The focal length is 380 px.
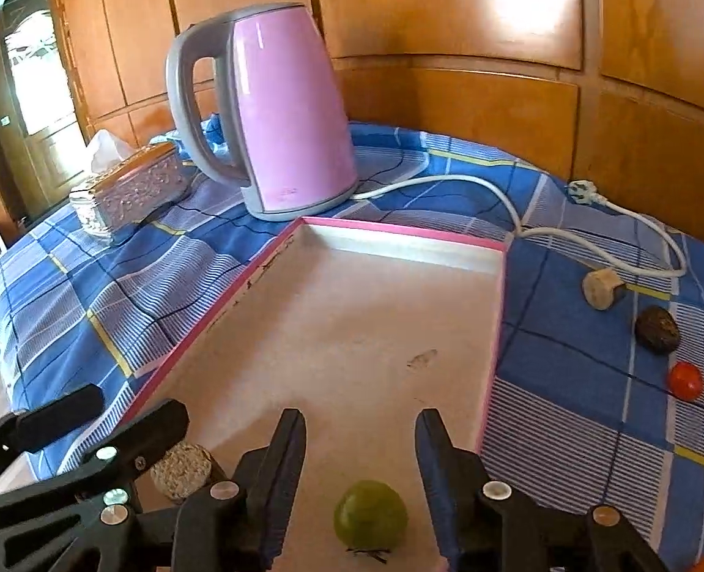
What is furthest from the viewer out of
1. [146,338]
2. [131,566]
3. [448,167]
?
[448,167]

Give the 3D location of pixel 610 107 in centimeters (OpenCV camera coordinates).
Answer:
(30.0, -22.0, 33.1)

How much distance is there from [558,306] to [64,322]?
0.495 m

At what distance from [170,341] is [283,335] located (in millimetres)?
99

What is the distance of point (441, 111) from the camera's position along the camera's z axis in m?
0.466

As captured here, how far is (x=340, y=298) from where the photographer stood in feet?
0.958

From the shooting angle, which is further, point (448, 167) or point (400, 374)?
point (448, 167)

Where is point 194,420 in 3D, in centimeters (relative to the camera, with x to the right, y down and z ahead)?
(-10.0, 8.3, 21.2)

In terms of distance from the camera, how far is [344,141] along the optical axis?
0.403 metres

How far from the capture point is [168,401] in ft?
0.431

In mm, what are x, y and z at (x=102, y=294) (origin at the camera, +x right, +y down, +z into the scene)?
(-272, 4, 345)

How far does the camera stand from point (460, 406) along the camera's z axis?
0.205 meters

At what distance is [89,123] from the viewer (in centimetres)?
110.5

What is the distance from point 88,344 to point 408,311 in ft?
0.943

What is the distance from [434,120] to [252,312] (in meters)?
0.373

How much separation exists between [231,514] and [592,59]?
0.504m

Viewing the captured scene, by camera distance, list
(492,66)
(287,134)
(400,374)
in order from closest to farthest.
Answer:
(400,374) < (287,134) < (492,66)

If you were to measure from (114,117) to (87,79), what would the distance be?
0.241 meters

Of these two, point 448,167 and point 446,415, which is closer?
point 446,415

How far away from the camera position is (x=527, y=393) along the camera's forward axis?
0.210 m

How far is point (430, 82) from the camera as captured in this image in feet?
1.479

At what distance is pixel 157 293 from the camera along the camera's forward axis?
1.089 ft

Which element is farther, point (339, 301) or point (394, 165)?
point (394, 165)
